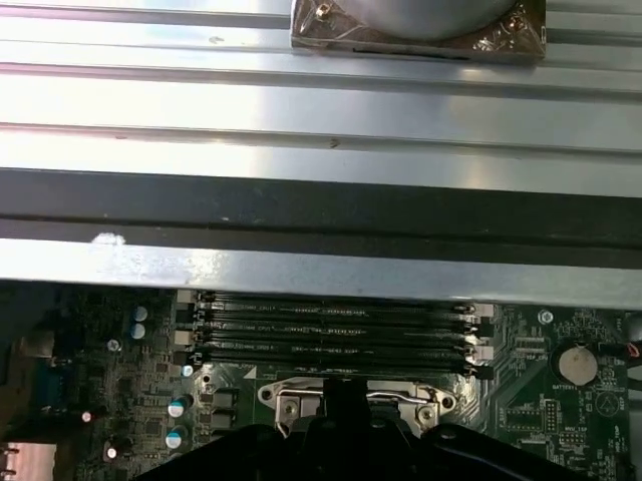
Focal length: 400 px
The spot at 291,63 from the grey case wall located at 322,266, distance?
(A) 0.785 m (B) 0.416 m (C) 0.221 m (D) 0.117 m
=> (C) 0.221 m
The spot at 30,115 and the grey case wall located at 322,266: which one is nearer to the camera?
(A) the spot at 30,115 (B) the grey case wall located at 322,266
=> (B) the grey case wall located at 322,266
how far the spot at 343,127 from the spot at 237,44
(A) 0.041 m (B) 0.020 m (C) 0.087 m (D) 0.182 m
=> (C) 0.087 m
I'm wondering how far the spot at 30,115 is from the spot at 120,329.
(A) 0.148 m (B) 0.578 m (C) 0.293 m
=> (A) 0.148 m
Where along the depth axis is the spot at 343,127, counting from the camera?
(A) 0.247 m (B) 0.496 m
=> (A) 0.247 m
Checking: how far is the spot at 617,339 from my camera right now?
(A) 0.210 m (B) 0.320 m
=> (A) 0.210 m
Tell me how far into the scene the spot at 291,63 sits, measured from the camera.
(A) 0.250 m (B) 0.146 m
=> (A) 0.250 m
